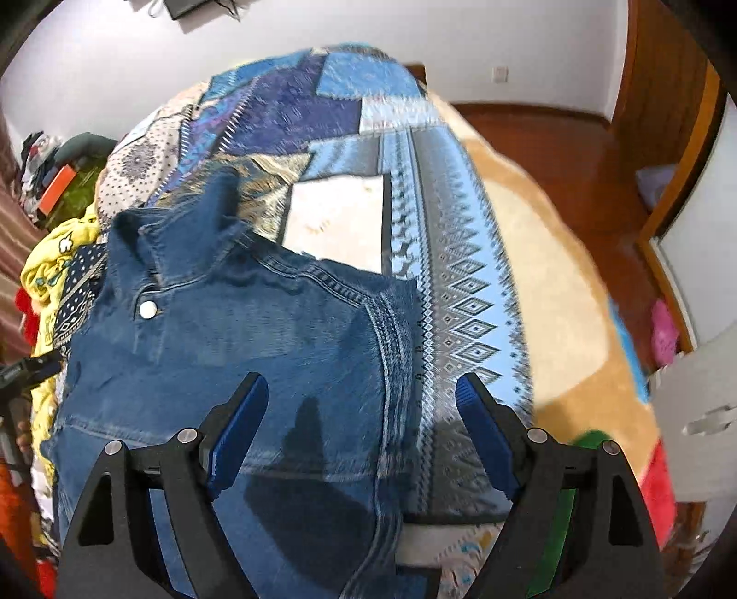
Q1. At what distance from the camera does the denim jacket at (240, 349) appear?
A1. About 19.0 cm from the camera.

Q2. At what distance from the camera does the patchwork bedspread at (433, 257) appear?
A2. About 18.8 cm from the camera.

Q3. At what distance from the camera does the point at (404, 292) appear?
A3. About 16.3 cm from the camera.

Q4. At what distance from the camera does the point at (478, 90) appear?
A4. About 110.1 cm from the camera.

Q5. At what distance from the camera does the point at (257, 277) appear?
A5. About 21.7 cm from the camera.

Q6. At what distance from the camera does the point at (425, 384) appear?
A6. About 15.3 cm from the camera.

